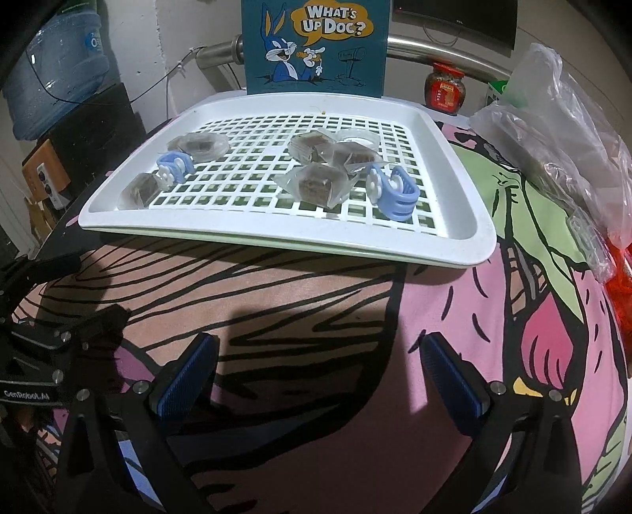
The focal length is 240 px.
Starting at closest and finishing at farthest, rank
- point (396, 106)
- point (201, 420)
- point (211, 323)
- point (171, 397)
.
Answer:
point (171, 397) → point (201, 420) → point (211, 323) → point (396, 106)

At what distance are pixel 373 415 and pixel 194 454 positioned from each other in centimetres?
8.5

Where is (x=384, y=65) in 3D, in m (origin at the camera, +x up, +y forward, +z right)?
(0.332, 0.289, 0.111)

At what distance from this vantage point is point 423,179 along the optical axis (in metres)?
0.18

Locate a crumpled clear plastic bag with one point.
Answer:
(561, 131)

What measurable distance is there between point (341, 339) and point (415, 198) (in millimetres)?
91

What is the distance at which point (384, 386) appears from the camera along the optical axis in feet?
0.32

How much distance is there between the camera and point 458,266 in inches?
3.97

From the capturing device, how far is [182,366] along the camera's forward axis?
2.92 inches

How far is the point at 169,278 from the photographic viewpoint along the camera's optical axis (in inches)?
5.31

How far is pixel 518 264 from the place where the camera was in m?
0.14

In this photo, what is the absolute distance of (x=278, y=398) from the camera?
0.10 m

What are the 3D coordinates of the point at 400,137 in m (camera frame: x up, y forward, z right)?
(0.138, 0.225, 0.089)

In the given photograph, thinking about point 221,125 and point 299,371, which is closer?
point 299,371

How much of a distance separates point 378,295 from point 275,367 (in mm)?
65

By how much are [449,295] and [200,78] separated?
25.98 inches

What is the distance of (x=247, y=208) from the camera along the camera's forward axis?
153mm
